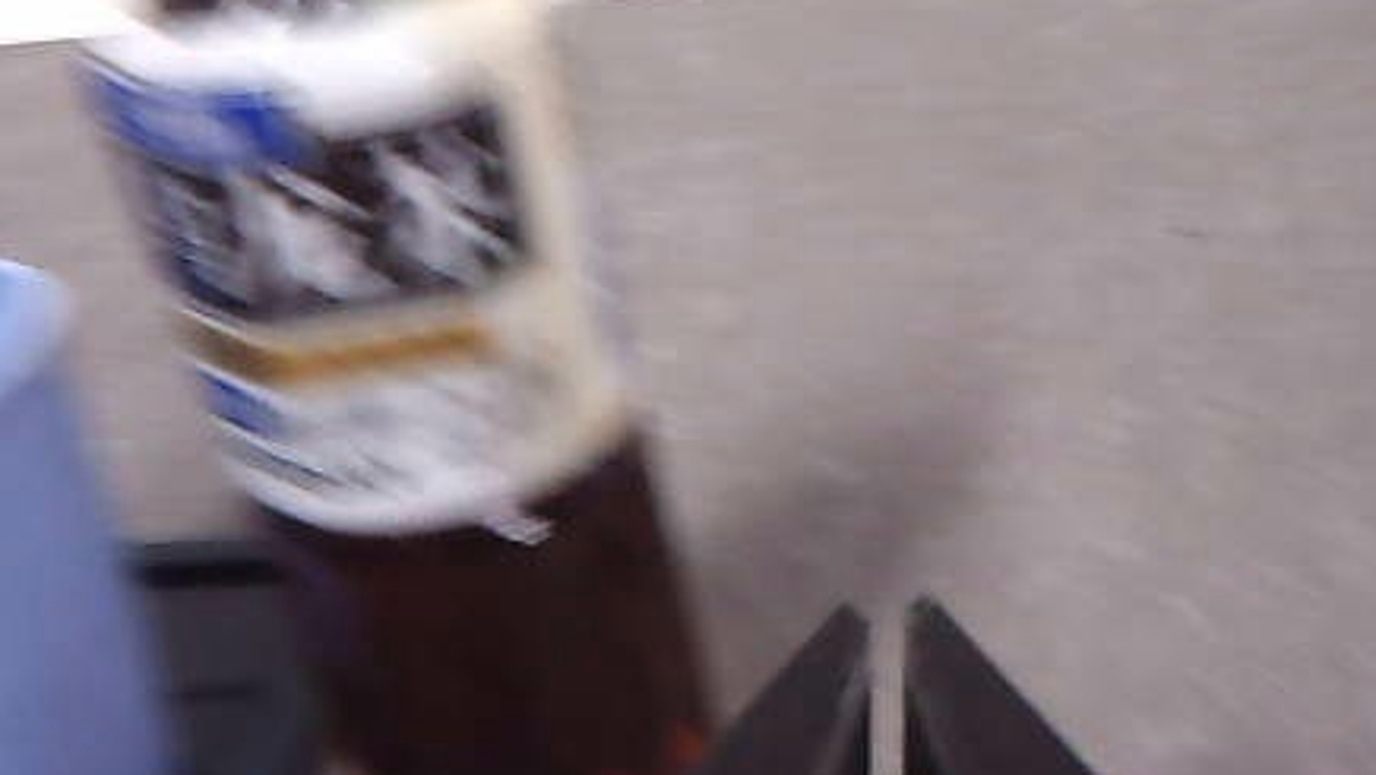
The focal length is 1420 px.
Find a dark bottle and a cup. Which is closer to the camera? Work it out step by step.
Dark bottle: at (330, 93), depth ≈ 17.1 cm
Cup: at (7, 732), depth ≈ 24.4 cm
Depths: 17.1 < 24.4
Closer: dark bottle
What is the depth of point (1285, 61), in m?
0.56
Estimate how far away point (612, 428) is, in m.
0.22
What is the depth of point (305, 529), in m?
0.21
